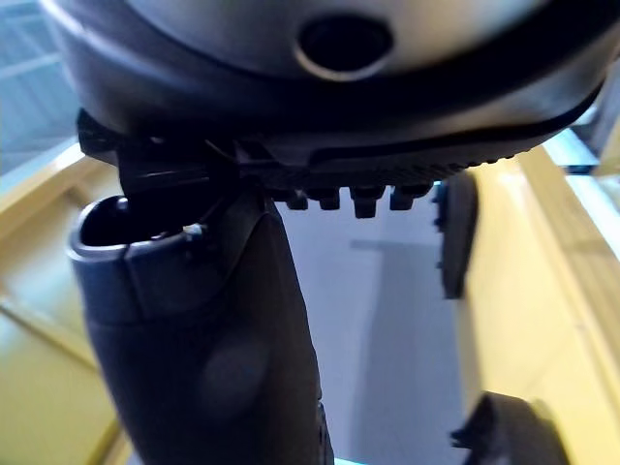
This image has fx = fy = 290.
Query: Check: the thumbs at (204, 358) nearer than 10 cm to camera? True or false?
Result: true
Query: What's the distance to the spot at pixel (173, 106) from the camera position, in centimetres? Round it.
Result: about 5 cm
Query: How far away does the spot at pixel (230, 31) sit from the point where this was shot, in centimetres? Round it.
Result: about 4 cm
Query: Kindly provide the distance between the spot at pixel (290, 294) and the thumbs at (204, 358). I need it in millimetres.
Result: about 24 mm
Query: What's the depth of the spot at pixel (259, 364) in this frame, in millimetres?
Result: about 63 mm
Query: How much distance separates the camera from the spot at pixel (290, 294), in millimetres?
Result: about 73 mm
